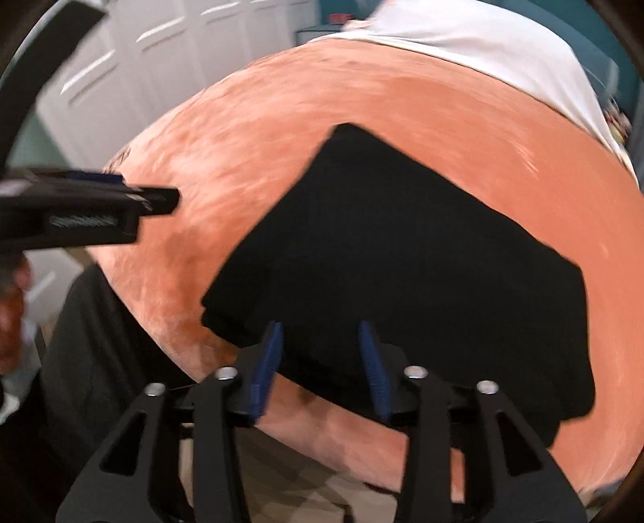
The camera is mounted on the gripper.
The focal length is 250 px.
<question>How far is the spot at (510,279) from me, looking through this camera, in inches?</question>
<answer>6.9 in.</answer>
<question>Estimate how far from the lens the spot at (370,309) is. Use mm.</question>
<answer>173 mm.</answer>
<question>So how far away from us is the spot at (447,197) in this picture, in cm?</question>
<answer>21.4 cm.</answer>
